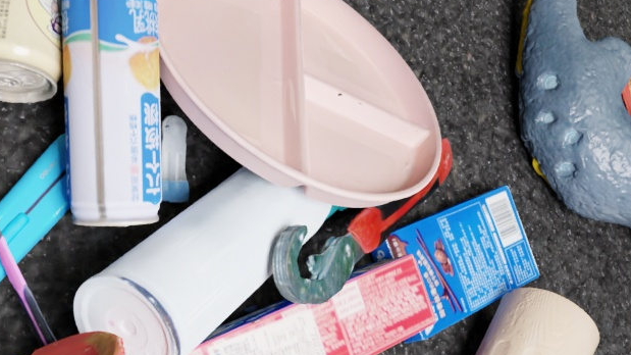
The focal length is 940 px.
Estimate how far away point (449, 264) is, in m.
0.742
